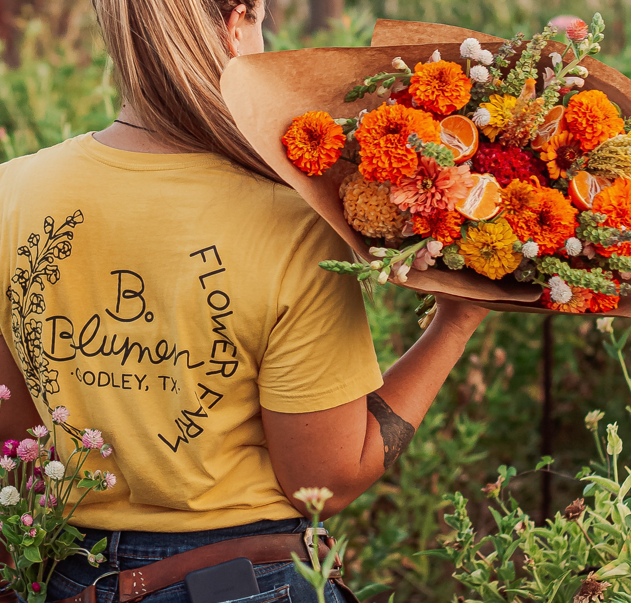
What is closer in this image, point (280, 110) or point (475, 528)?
point (280, 110)

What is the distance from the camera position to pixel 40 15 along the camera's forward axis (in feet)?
32.6

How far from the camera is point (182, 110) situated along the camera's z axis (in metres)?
1.31

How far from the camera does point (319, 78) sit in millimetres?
1349

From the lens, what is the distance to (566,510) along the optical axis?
1648 mm

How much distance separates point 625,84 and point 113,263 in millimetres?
799

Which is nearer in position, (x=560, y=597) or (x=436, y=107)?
(x=436, y=107)

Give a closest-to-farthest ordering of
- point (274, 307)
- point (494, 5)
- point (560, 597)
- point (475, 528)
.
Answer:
point (274, 307) → point (560, 597) → point (475, 528) → point (494, 5)

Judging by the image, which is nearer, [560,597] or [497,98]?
[497,98]

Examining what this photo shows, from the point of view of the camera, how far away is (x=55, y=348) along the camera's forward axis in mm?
1376

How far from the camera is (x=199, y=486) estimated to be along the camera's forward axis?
1.32 m

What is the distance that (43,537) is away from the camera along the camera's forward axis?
1382 millimetres

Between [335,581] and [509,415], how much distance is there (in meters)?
2.07

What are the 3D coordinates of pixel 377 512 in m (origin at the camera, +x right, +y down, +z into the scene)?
(0.21, 0.71, 3.20)

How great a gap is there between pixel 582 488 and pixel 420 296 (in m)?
1.87

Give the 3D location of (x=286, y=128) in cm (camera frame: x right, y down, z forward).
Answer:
(-4, -24, 130)

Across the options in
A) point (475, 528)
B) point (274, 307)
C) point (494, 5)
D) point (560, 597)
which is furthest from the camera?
point (494, 5)

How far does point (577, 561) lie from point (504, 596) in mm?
161

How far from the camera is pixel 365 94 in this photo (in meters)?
1.38

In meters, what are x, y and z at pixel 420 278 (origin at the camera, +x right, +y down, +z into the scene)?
(0.14, -0.03, 1.28)

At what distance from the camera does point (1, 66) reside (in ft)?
21.3

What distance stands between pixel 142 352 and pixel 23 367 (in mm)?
269

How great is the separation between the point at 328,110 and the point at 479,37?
0.25 meters
